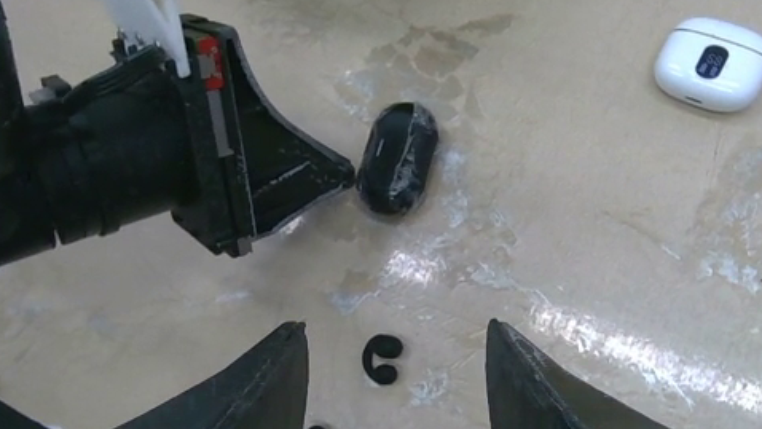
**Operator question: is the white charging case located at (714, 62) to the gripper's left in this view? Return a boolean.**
False

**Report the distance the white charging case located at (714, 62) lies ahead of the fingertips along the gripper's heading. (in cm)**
Around 19.7cm to go.

